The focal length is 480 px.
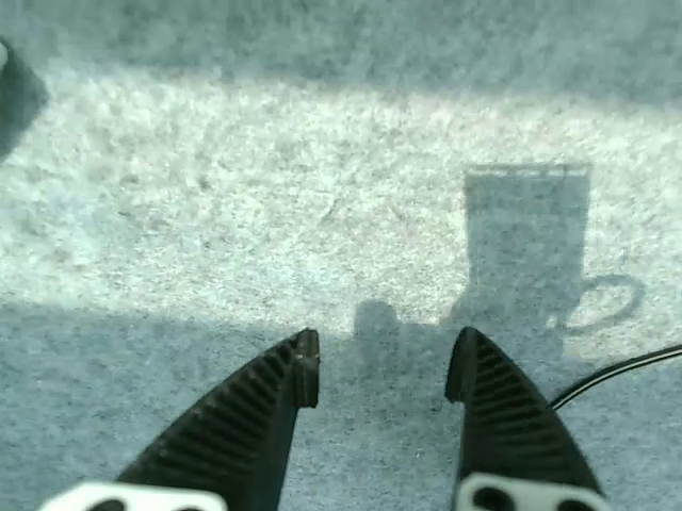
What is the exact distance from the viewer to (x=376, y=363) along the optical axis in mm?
189

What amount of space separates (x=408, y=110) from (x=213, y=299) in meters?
0.095

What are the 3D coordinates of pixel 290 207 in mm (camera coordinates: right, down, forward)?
(-20, -16, 154)

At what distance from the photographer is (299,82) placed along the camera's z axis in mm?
133

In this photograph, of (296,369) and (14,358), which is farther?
(14,358)

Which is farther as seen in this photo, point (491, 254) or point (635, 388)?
point (635, 388)

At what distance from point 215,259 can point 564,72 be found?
0.395ft

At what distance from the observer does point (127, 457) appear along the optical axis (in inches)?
8.88

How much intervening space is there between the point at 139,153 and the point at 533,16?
0.383 feet

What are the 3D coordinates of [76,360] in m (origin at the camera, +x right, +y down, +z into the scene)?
(-0.110, 0.041, 0.192)

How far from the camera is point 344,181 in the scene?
0.148 metres

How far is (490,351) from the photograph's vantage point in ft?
0.384

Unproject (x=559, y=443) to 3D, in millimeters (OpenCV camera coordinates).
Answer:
(37, 33, 86)

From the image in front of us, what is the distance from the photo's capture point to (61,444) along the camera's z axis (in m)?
0.221

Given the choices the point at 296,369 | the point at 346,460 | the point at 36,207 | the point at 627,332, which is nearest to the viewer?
the point at 296,369

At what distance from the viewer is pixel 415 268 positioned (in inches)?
6.46

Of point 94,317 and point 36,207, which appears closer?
point 36,207

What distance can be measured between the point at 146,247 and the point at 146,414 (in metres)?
0.088

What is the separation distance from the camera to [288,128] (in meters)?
0.140

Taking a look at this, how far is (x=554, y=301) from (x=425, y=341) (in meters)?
0.048

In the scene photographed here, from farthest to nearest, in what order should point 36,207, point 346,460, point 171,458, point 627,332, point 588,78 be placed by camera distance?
point 346,460 → point 627,332 → point 36,207 → point 588,78 → point 171,458

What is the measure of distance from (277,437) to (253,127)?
87 mm

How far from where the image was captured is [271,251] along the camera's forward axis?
162 mm
